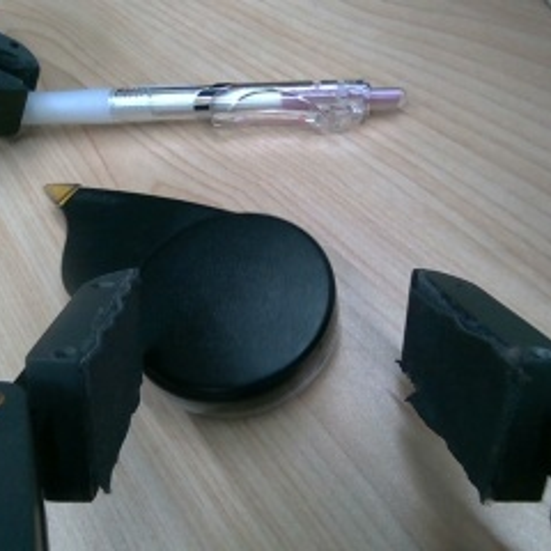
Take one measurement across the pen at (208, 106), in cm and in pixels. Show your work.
Real size ≈ 12.8 cm
Endpoints: (26, 106), (402, 106)
Size in the image = 402 - 26 = 376 px
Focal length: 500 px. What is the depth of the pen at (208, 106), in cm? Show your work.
Distance = focal length × real size / size in the image = 500 × 12.8 / 376 = 17.0 cm
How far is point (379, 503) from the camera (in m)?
0.098
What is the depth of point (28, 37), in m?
0.232
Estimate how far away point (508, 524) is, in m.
0.092
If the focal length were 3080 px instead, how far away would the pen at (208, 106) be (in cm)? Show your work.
Distance = focal length × real size / size in the image = 3080 × 12.8 / 376 = 104.9 cm
